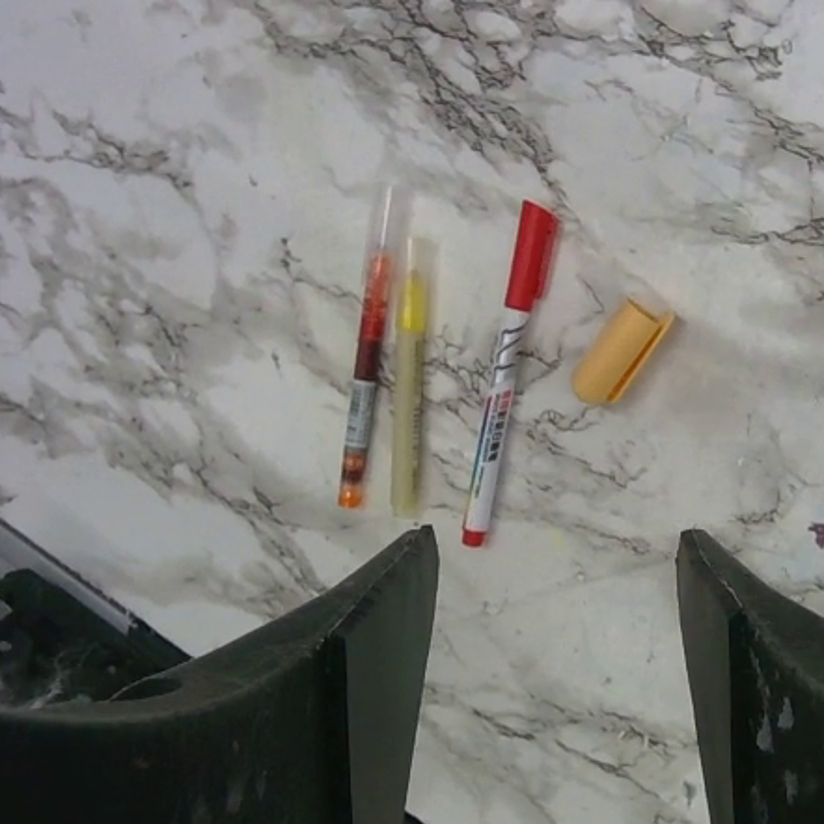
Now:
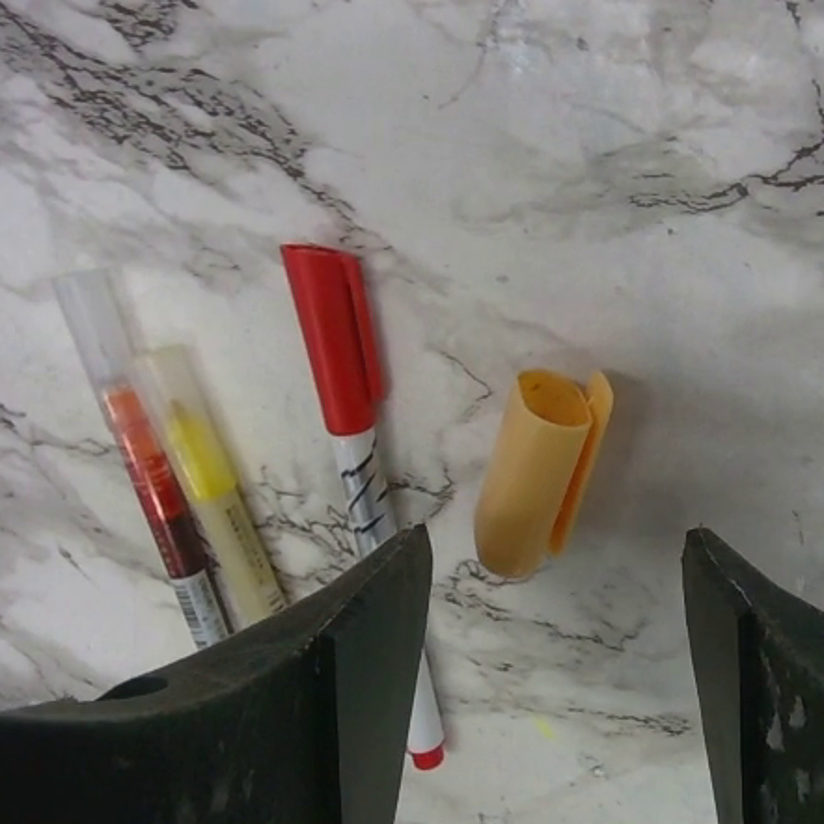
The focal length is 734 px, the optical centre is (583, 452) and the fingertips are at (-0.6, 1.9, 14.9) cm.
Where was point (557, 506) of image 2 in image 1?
[617, 380]
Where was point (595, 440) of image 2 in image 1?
[649, 349]
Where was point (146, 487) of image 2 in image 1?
[369, 316]
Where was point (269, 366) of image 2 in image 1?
[478, 266]
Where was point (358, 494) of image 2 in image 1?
[508, 345]
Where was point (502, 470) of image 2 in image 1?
[595, 355]
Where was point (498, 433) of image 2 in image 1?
[599, 334]
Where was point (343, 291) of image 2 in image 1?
[544, 234]
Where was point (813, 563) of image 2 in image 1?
[751, 449]
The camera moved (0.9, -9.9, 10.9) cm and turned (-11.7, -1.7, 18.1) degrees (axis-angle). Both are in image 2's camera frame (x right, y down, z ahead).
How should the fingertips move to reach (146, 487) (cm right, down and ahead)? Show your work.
Match in image 1: (369, 316)
Lens distortion: small
Corrected for the turn = (369, 316) rotated by (11.7, 1.7, -18.1) degrees = (325, 232)
Parallax in y = 232 − 487 = -255 px
Pixels from centre = 232 − 452 = -220 px
Depth = (focal length × move down − pixels from centre × move ahead) / parallax = (734 × (-9.9) − (-220) × 10.9) / (-255) = (-7266.6 − (-2398)) / (-255) = -4868.6 / (-255) = 19.1 cm
Right of the camera = (x − centre x) × depth / focal length = (146 − 583) × 19.1 / 734 = -11.4 cm
Down from the camera = (y − centre y) × depth / focal length = (487 − 452) × 19.1 / 734 = 0.9 cm
From the fingertips = (right, down, depth) − fingertips = (-11.4, 0.9, 19.1) − (-0.6, 1.9, 14.9) = (-10.8, -1.0, 4.2) cm
Is that point where the fingertips would close? no
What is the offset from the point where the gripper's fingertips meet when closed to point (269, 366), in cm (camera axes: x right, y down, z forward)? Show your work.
Match in image 1: (478, 266)
Lens distortion: small
Corrected for the turn = (478, 266) rotated by (11.7, 1.7, -18.1) degrees = (413, 142)
Parallax in y = 142 − 366 = -224 px
Pixels from centre = 142 − 452 = -310 px
Depth = (focal length × move down − pixels from centre × move ahead) / parallax = (734 × (-9.9) − (-310) × 10.9) / (-224) = (-7266.6 − (-3379)) / (-224) = -3887.6 / (-224) = 17.4 cm
Right of the camera = (x − centre x) × depth / focal length = (269 − 583) × 17.4 / 734 = -7.4 cm
Down from the camera = (y − centre y) × depth / focal length = (366 − 452) × 17.4 / 734 = -2.0 cm
From the fingertips = (right, down, depth) − fingertips = (-7.4, -2.0, 17.4) − (-0.6, 1.9, 14.9) = (-6.8, -3.9, 2.5) cm
Is that point where the fingertips would close? no
